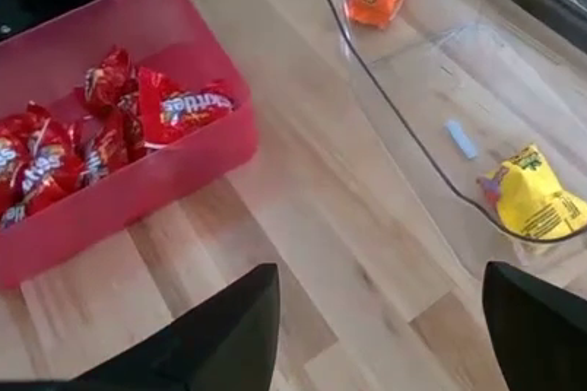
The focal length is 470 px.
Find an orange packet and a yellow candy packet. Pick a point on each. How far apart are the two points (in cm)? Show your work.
Orange packet: pixel (374, 2), depth ≈ 44.8 cm
Yellow candy packet: pixel (543, 213), depth ≈ 32.0 cm
Difference in the image plane ≈ 22.4 cm
Depth difference = 44.8 - 32.0 = 12.8 cm
Total distance = sqrt(difference in the image plane^2 + depth difference^2) = sqrt(22.4^2 + 12.8^2) = 25.8 cm
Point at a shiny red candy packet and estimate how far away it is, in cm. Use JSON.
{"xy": [177, 111], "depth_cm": 38.9}
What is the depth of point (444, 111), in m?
0.40
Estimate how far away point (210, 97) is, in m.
0.40
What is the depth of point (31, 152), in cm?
38.3
